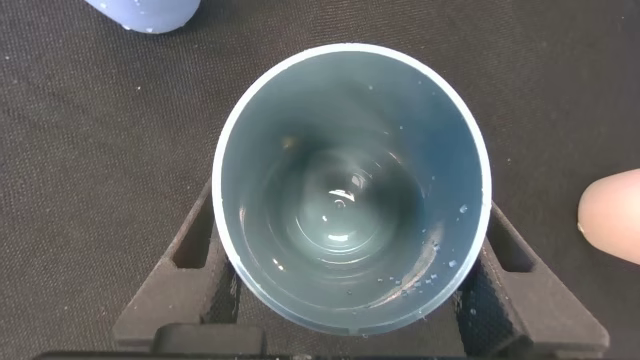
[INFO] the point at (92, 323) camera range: 158 millimeters
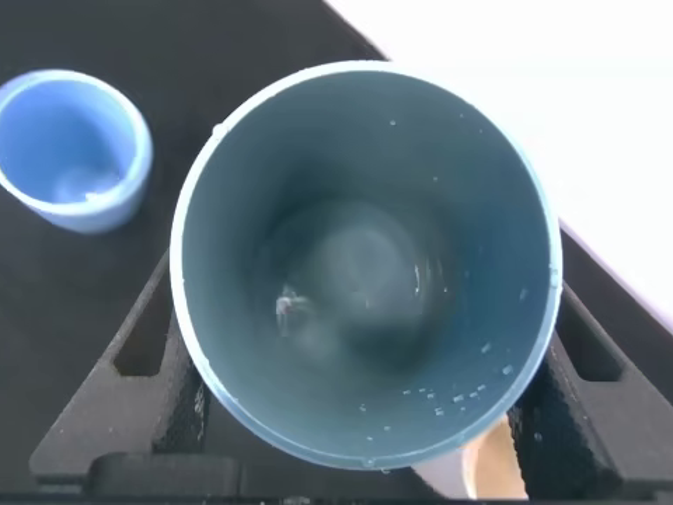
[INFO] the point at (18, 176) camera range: 242 millimeters
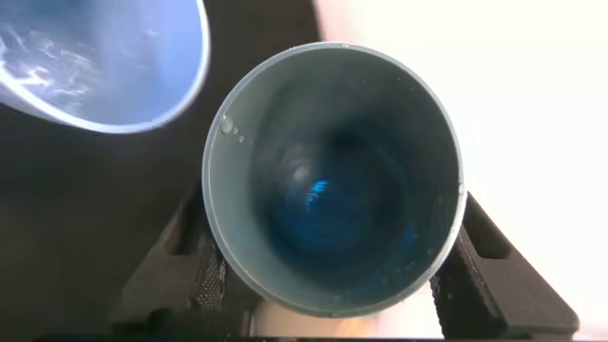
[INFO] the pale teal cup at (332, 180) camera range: 133 millimeters
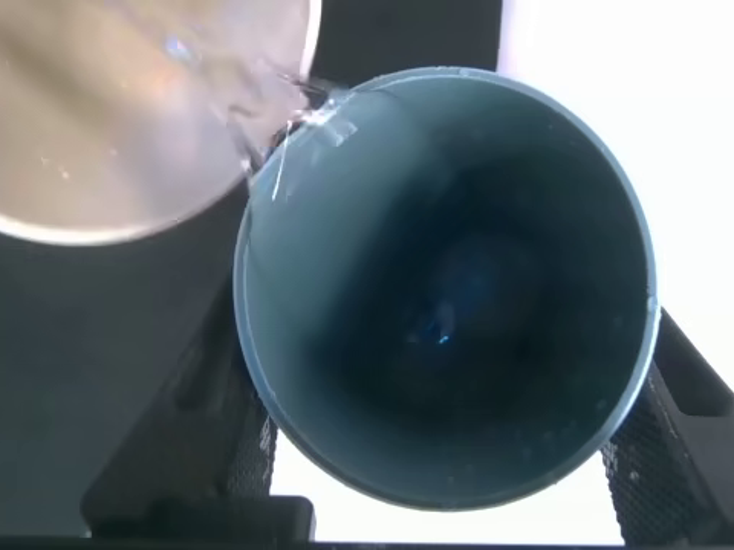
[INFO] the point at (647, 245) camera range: 72 millimeters
